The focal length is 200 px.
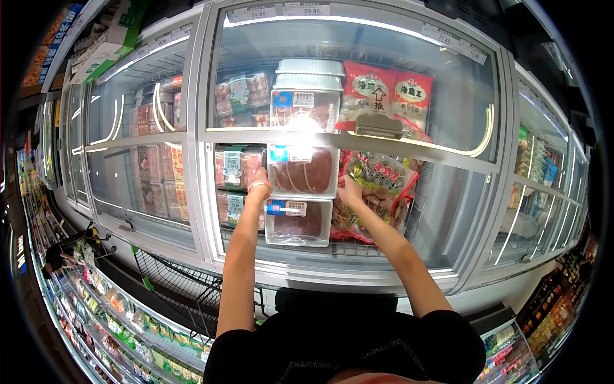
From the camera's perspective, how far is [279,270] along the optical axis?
1.489 feet

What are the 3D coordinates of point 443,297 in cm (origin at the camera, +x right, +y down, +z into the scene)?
(23.2, 17.6, 23.0)

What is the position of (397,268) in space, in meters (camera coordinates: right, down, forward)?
(0.200, 0.163, 0.362)

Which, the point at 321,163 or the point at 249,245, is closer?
the point at 249,245

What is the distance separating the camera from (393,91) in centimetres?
52.6

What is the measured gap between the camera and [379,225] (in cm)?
43.9

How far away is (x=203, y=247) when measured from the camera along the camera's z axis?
440 mm

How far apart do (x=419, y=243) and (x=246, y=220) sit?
59.4 cm

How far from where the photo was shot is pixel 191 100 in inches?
12.81

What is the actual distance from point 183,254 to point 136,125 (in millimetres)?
647

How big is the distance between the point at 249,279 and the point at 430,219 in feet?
1.94

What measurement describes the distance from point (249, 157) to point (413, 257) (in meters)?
0.55

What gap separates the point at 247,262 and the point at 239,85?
59.0cm

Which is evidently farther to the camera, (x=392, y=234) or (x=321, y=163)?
(x=321, y=163)

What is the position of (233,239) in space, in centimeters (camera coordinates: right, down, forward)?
(-14.8, 10.2, 39.3)

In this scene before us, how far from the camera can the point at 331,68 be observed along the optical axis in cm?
52.1

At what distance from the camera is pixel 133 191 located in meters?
0.72

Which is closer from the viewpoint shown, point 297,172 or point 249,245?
point 249,245

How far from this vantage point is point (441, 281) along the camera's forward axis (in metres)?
0.43

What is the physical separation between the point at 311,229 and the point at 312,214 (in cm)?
5.8

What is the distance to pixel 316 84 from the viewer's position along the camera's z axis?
544 mm
